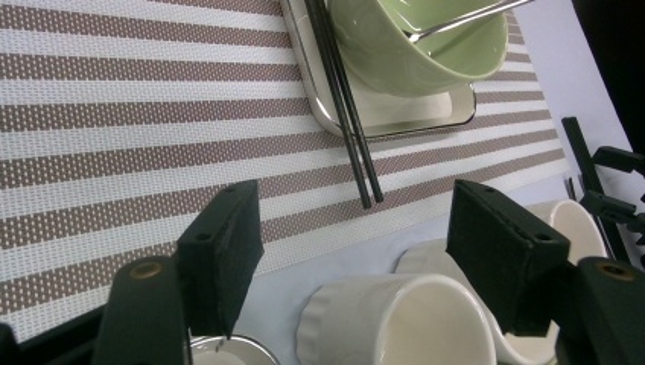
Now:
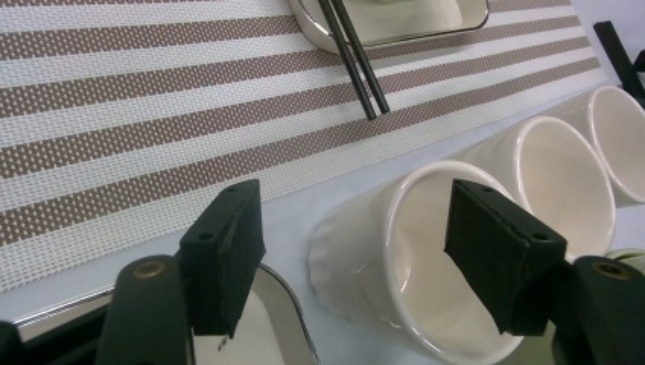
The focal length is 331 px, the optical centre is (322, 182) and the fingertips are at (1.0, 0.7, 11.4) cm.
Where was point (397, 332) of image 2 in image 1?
out of view
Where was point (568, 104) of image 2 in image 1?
[536, 208]
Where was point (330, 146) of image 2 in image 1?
[326, 224]
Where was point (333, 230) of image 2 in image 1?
[325, 315]
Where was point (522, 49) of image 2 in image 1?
[500, 138]
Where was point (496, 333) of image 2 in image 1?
out of view
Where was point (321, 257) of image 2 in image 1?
[311, 337]
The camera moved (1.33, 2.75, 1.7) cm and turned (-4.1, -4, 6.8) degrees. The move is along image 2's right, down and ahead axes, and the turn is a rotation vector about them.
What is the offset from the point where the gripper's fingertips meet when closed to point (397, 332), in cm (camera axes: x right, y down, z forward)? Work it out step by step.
In image 1: out of view, so can't triangulate
Estimated depth ≈ 9.6 cm
Right of the camera = (x - centre x) × depth / focal length = (397 - 322) × 9.6 / 331 = 2.2 cm
Down from the camera = (y - centre y) × depth / focal length = (332 - 182) × 9.6 / 331 = 4.4 cm
Offset = (right, down, depth) - fingertips = (2.2, 4.4, 9.6) - (1.0, 0.7, 11.4) = (1.2, 3.7, -1.8) cm
Between the fingers? no
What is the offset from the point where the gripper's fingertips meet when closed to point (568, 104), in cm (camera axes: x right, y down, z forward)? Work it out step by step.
In image 1: (536, 208)
Lens distortion: small
Corrected for the turn = (536, 208) rotated by (4.1, 4, -6.8) degrees = (571, 157)
Parallax in y = 157 - 104 = 53 px
Pixels from centre = 157 - 182 = -25 px
Depth = (focal length × move down - pixels from centre × move ahead) / parallax = (331 × 2.75 - (-25) × 1.7) / 53 = (910.25 - (-42.5)) / 53 = 952.75 / 53 = 18.0 cm
Right of the camera = (x - centre x) × depth / focal length = (568 - 322) × 18.0 / 331 = 13.4 cm
Down from the camera = (y - centre y) × depth / focal length = (104 - 182) × 18.0 / 331 = -4.2 cm
Offset = (right, down, depth) - fingertips = (13.4, -4.2, 18.0) - (1.0, 0.7, 11.4) = (12.4, -4.9, 6.6) cm
Between the fingers? no
